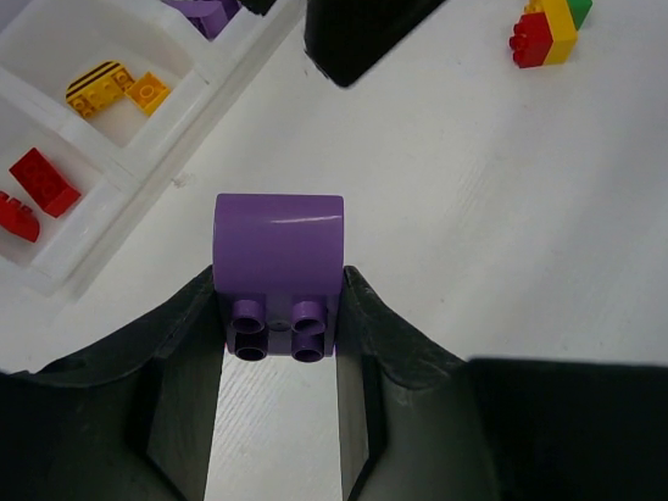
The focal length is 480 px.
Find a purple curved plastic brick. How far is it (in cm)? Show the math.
Pixel: (277, 243)
Opposite edges: (214, 276), (342, 279)
Size in the image = sqrt((342 - 214)^2 + (279 - 276)^2) = 128 px
Real size: about 3.0 cm
Depth = focal length * real size / size in the image = 480 * 3.0 / 128 = 11.2 cm
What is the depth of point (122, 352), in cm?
8.1
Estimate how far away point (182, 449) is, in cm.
9.4
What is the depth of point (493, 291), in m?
0.354
